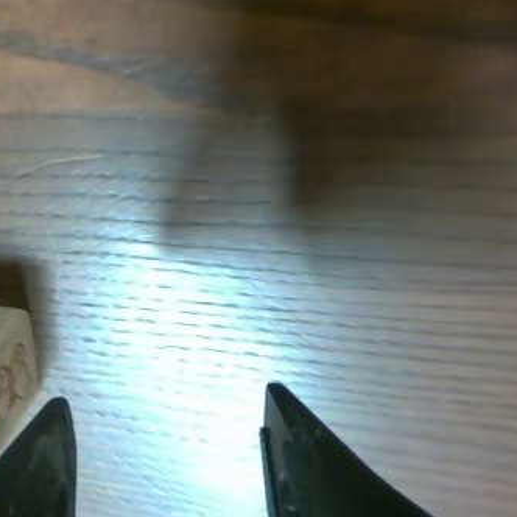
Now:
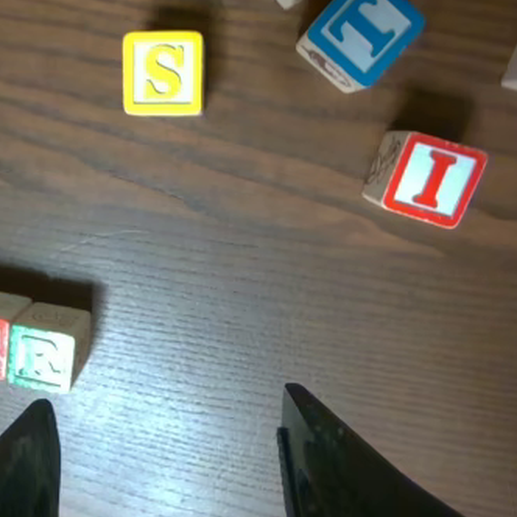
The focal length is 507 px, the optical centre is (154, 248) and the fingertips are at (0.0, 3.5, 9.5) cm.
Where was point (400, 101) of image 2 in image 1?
out of view
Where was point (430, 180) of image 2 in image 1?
out of view
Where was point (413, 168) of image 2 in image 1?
out of view
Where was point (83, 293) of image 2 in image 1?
[10, 279]
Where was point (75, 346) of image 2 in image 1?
out of view
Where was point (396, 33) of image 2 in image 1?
out of view
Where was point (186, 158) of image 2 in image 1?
out of view
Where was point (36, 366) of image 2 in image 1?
out of view
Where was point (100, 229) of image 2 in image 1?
[13, 163]
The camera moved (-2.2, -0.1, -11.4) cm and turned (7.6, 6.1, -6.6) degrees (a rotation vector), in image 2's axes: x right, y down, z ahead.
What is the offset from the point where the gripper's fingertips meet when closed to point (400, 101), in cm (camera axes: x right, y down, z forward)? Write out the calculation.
In image 1: out of view, so can't triangulate
Depth by eye ≈ 20.9 cm
Right of the camera ≈ 10.3 cm
Down from the camera ≈ -6.1 cm
From the fingertips = (right, down, depth) - fingertips = (10.3, -6.1, 20.9) - (0.0, 3.5, 9.5) = (10.3, -9.6, 11.4) cm
Between the fingers? no
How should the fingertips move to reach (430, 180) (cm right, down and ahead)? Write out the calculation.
In image 1: out of view, so can't triangulate
Depth by eye ≈ 18.6 cm
Right of the camera = (x - centre x) × depth / focal length = (430 - 154) × 18.6 / 507 = 10.1 cm
Down from the camera = (y - centre y) × depth / focal length = (180 - 248) × 18.6 / 507 = -2.5 cm
From the fingertips = (right, down, depth) - fingertips = (10.1, -2.5, 18.6) - (0.0, 3.5, 9.5) = (10.1, -6.0, 9.1) cm
Between the fingers? no
